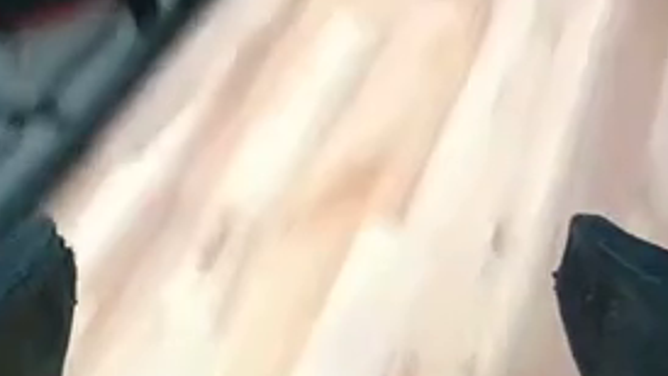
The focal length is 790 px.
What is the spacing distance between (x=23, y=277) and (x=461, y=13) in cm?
51.5

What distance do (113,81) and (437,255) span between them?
30.7cm

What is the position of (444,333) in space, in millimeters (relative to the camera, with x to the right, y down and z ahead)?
(50, 67, 385)

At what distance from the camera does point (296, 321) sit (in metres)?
0.410

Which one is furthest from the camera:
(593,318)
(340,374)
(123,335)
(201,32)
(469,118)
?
(201,32)

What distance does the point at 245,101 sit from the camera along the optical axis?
0.556 metres

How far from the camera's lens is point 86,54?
2.402 m

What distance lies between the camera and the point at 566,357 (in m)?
0.362

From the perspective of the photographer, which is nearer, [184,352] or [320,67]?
[184,352]

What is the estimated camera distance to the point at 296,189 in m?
0.479

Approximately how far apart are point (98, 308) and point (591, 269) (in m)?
0.390

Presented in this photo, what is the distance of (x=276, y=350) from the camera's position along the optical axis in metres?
0.400

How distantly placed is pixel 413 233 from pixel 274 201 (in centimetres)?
9.0

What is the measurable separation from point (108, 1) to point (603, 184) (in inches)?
97.24

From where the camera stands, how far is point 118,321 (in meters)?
0.437

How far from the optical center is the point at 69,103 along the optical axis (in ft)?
7.302

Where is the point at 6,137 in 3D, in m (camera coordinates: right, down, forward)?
(-0.946, -0.142, 2.179)

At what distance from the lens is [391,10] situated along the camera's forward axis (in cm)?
59.1

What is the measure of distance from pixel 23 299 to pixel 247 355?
326mm

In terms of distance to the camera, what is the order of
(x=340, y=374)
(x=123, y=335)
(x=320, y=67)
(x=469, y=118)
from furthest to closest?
(x=320, y=67), (x=469, y=118), (x=123, y=335), (x=340, y=374)

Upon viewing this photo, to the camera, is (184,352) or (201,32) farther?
(201,32)

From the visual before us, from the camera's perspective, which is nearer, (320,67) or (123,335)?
(123,335)

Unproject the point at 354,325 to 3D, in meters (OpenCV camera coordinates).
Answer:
(0.009, 0.067, 0.400)
